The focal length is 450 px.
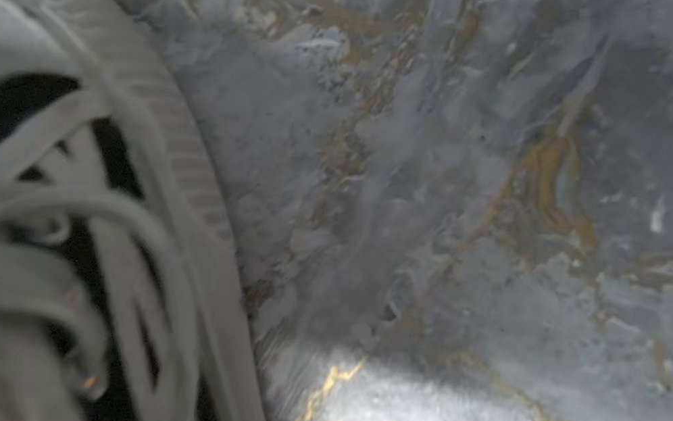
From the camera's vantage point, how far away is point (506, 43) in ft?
0.43

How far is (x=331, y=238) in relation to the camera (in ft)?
0.43

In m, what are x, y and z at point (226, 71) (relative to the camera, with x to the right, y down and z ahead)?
(-0.032, -0.037, 0.132)

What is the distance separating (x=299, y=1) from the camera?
0.13 meters

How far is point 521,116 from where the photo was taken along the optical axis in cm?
13.1

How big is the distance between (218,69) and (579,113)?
9.3cm

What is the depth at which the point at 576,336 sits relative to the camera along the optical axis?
0.13m

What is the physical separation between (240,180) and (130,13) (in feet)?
0.18

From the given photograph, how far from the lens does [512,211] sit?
0.431 feet

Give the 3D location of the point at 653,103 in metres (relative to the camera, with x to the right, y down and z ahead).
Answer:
(0.072, -0.022, 0.130)

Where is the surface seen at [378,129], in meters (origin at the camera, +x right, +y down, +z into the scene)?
(0.010, -0.020, 0.131)

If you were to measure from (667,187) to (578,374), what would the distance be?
0.05 m

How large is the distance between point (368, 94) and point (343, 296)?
0.05m

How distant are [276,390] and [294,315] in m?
0.02

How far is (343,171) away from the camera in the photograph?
13.2 centimetres

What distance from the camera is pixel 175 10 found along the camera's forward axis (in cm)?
13.1

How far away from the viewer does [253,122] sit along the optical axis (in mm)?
132

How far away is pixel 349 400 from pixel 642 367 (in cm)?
7.5
